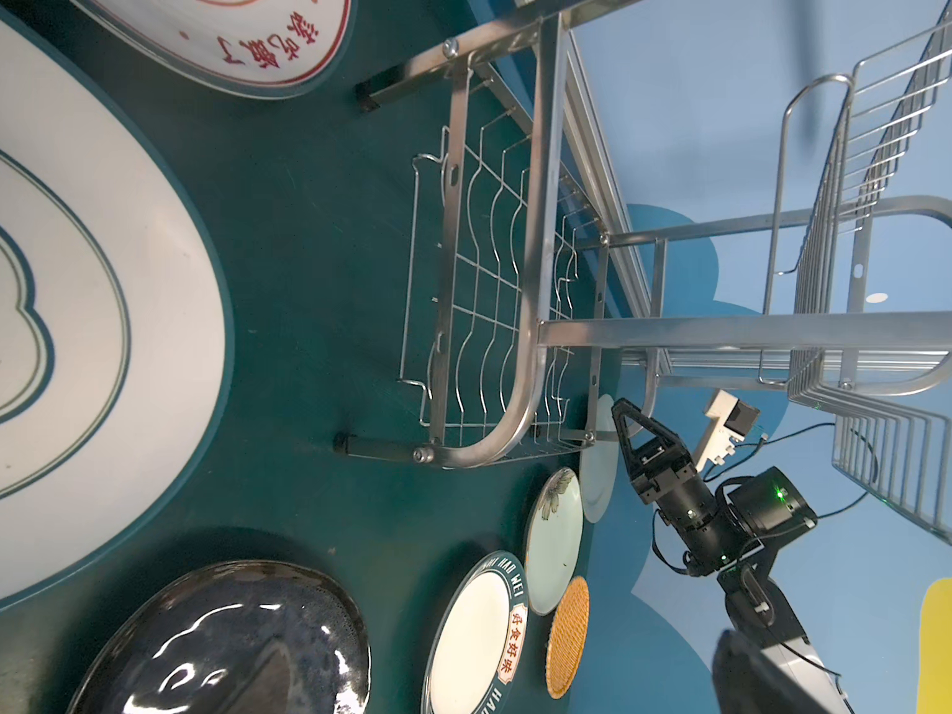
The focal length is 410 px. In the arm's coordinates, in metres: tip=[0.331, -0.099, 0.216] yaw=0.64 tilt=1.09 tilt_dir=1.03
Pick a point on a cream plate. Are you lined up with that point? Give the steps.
Cream plate: pixel (70, 298)
Where the gripper would land, going straight down: (145, 500)
Error right in the image ~ -0.013 m
Error up in the image ~ 0.082 m
Image right, in the arm's axes = (cos(yaw), sin(yaw)) = (cos(0.64), sin(0.64)) = (0.802, 0.597)
Image up, in the arm's axes = (-sin(yaw), cos(yaw)) = (-0.597, 0.802)
Move = error right * image right + error up * image up = -0.013 * (0.802, 0.597) + 0.082 * (-0.597, 0.802) = (-0.059, 0.058) m
Goal = tip + move = (0.331, -0.099) + (-0.059, 0.058) = (0.272, -0.041) m
Distance to move = sqrt((-0.059)**2 + 0.058**2) = 0.083 m
Lined up (within 0.02 m)? 0.083 >= 0.02, so no
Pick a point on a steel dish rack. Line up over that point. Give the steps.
Steel dish rack: pixel (774, 343)
Where the gripper would land, going straight down: (145, 500)
Error right in the image ~ 0.154 m
Error up in the image ~ 0.064 m
Image right, in the arm's axes = (cos(yaw), sin(yaw)) = (cos(0.64), sin(0.64)) = (0.802, 0.597)
Image up, in the arm's axes = (-sin(yaw), cos(yaw)) = (-0.597, 0.802)
Move = error right * image right + error up * image up = 0.154 * (0.802, 0.597) + 0.064 * (-0.597, 0.802) = (0.085, 0.143) m
Goal = tip + move = (0.331, -0.099) + (0.085, 0.143) = (0.416, 0.044) m
Distance to move = sqrt(0.085**2 + 0.143**2) = 0.166 m
Lined up before the move (within 0.02 m)? 0.166 >= 0.02, so no
